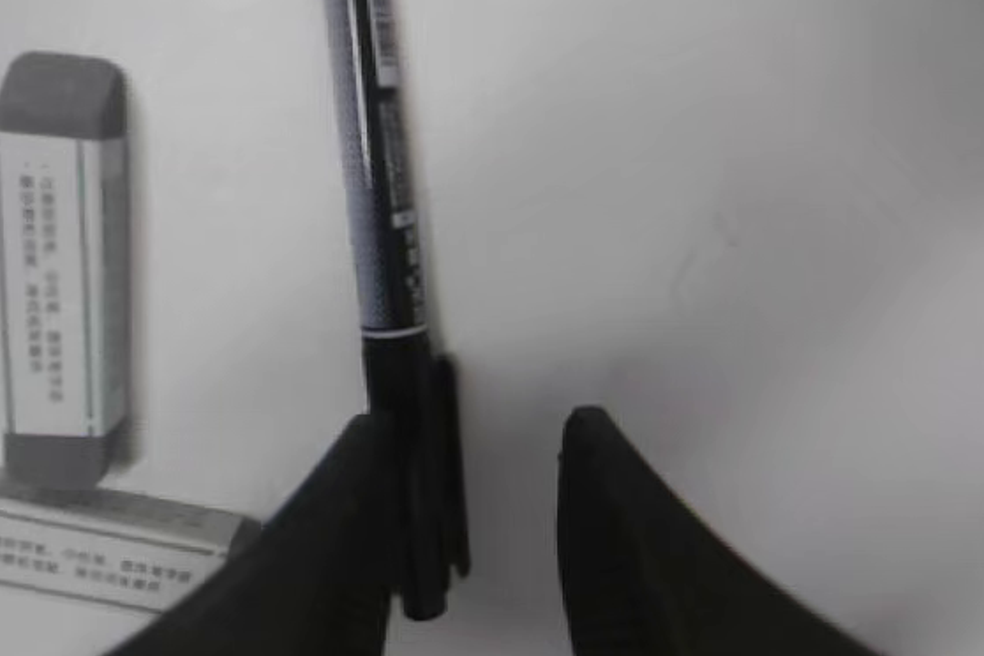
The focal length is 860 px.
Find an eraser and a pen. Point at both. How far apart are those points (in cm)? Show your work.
Eraser: pixel (57, 143), depth ≈ 12.3 cm
Pen: pixel (410, 383), depth ≈ 13.4 cm
Gap across the image ≈ 6.0 cm
Depth gap = 13.4 - 12.3 = 1.1 cm
Distance = √(gap across the image² + depth gap²) = √(6.0² + 1.1²) = 6.1 cm
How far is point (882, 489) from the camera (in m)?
0.152
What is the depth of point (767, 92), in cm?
13.6
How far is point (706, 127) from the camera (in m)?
0.137
